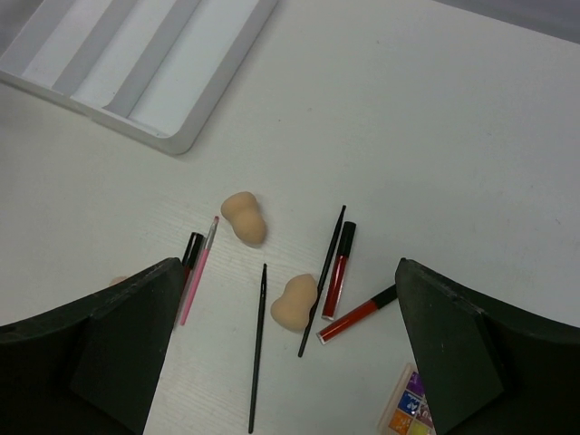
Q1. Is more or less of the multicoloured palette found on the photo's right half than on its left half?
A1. More

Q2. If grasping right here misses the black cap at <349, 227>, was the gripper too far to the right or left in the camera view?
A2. Left

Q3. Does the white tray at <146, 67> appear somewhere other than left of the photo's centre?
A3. No

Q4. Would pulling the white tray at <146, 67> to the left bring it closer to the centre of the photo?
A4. No

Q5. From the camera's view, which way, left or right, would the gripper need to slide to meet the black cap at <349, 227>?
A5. Right

